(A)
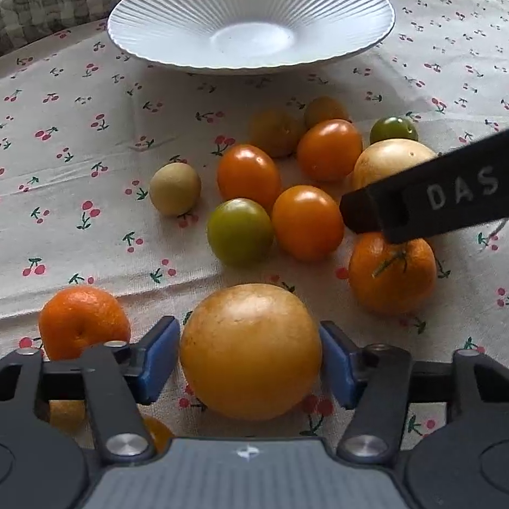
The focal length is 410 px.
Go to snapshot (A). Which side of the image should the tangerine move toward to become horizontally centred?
right
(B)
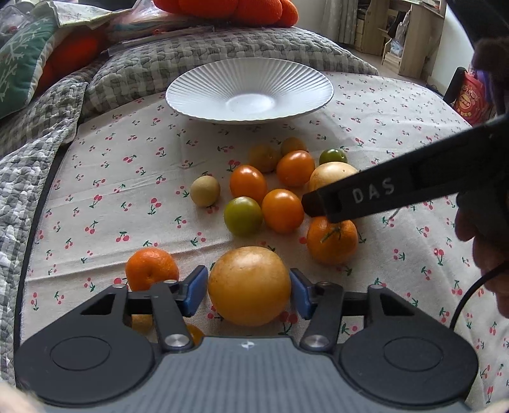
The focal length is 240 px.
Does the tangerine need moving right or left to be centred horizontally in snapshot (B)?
right
